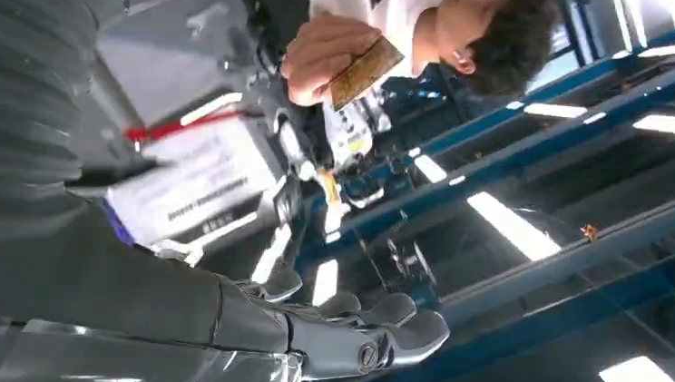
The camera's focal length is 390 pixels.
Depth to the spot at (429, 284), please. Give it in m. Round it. 2.2 meters
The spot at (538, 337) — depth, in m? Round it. 2.0 meters
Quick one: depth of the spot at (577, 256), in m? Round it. 2.2 meters
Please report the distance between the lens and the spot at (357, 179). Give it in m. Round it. 2.3 meters
